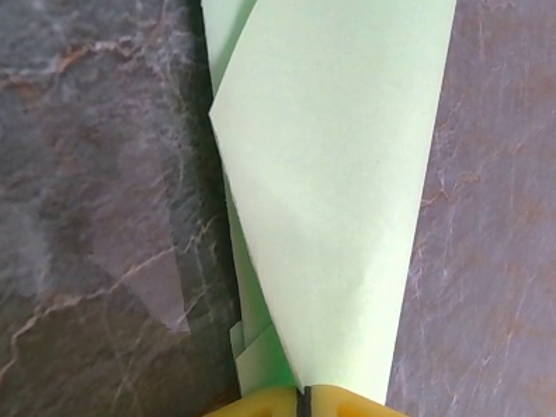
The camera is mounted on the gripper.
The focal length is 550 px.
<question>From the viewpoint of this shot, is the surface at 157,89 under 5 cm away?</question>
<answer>no</answer>
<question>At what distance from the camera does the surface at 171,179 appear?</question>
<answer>7.3 cm</answer>
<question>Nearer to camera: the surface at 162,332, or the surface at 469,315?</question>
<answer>the surface at 162,332</answer>
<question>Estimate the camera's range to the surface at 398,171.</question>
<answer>9.7 cm</answer>
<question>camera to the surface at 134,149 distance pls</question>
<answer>6.7 cm</answer>
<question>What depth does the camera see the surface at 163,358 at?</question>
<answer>7.6 cm</answer>
